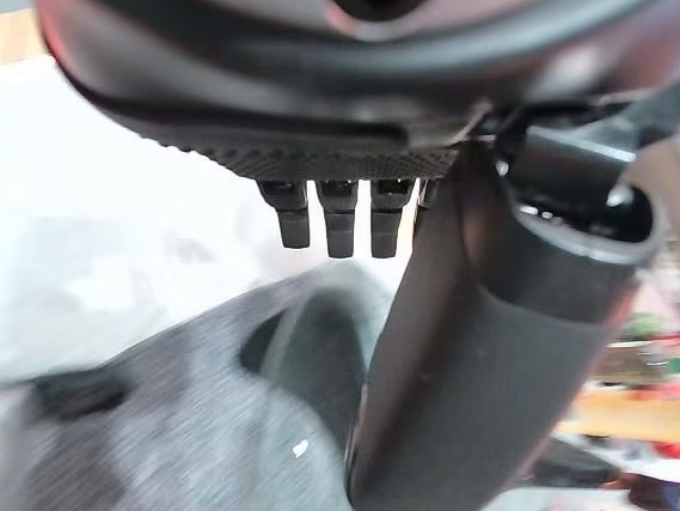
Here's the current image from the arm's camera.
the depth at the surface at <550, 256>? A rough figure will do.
That's 5cm.
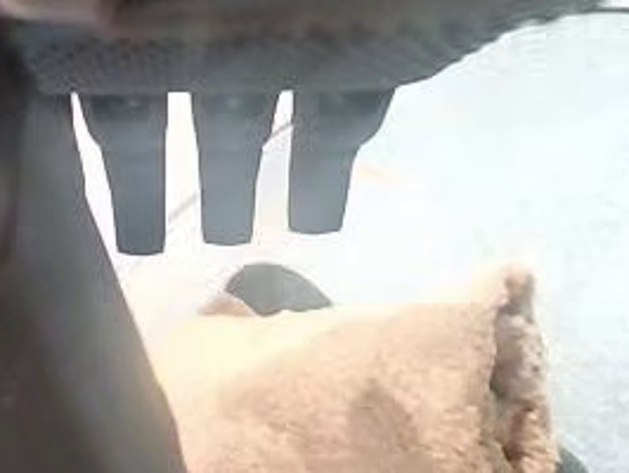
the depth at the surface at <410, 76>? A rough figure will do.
That's 8cm.
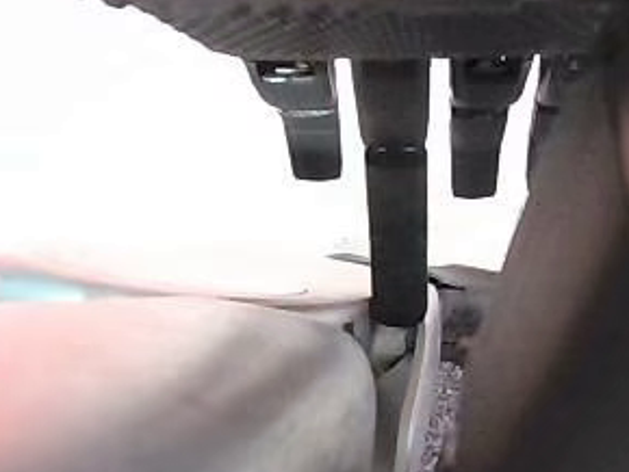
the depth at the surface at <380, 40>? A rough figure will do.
That's 8cm.
